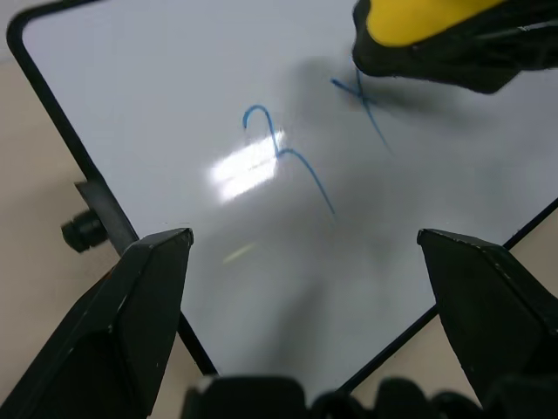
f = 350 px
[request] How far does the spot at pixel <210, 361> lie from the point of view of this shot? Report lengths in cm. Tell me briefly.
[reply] About 13.4 cm from the camera.
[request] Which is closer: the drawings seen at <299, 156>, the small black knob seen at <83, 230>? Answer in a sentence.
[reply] The small black knob is closest.
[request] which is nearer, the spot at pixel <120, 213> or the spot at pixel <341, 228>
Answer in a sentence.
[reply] It's the spot at pixel <120, 213>.
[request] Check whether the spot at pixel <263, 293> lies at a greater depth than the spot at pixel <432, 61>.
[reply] Yes
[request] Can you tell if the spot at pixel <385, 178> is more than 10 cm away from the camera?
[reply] Yes
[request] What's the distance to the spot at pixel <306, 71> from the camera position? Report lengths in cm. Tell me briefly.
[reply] Estimated at 16.6 cm.
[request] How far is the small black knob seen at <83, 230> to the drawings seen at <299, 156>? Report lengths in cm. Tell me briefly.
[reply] approx 9.4 cm
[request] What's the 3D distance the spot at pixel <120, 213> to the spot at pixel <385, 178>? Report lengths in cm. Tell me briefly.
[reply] Just about 12.1 cm.
